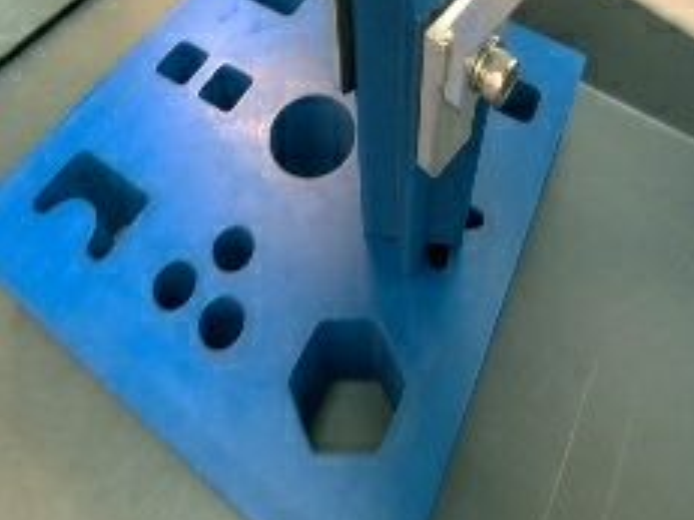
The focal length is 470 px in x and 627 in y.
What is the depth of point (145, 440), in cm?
21.3
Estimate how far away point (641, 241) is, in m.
0.254
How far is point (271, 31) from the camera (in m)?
0.270
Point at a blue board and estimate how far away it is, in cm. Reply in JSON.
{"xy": [160, 232], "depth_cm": 20.8}
